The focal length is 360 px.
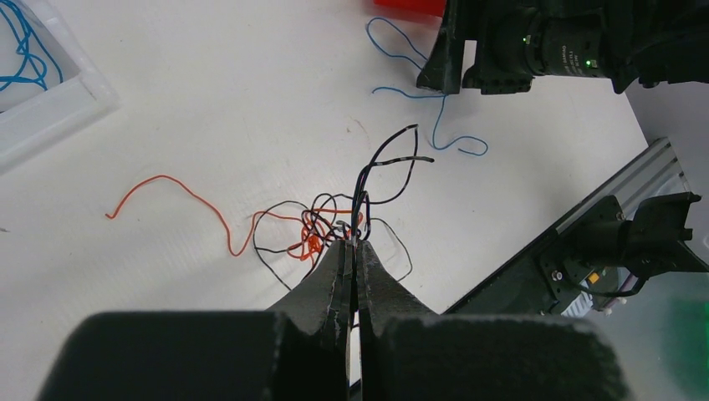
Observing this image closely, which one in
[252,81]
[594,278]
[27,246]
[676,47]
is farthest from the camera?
[594,278]

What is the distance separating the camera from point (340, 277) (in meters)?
0.100

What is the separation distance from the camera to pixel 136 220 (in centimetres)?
30.9

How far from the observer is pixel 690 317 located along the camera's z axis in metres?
0.601

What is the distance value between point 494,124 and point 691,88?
378 millimetres

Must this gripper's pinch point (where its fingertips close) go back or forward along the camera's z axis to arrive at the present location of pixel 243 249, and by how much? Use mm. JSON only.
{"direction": "forward", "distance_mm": 190}

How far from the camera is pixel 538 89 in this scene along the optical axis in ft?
1.704

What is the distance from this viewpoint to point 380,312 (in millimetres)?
76

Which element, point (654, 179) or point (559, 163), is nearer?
point (559, 163)

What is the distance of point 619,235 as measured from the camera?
0.455 metres

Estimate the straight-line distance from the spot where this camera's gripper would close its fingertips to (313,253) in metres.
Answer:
0.224

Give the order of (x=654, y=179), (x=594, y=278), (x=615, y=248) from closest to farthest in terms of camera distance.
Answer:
(x=615, y=248), (x=594, y=278), (x=654, y=179)

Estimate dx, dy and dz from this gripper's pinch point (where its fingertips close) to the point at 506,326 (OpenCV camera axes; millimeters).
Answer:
(15, -7, -117)

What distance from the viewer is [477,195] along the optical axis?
0.456m

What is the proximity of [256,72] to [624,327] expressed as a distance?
0.618 meters

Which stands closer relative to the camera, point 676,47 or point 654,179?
point 676,47

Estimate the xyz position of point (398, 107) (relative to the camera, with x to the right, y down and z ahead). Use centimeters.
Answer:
(4.5, -11.3, 42.4)

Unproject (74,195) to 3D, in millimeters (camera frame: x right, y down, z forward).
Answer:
(-233, -7, 293)

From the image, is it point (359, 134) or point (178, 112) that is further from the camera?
point (359, 134)

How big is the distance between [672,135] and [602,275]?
0.315 m

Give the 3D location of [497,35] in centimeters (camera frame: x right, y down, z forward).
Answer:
(12.7, -15.5, 33.1)

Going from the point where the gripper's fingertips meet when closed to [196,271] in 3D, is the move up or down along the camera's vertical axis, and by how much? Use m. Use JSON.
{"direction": "down", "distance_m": 0.042}

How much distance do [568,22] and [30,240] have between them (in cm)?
45.1

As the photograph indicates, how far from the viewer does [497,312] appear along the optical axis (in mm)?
450

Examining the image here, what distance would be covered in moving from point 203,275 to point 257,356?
0.325m

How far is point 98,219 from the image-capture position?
0.298 m

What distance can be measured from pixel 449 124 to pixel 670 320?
507mm
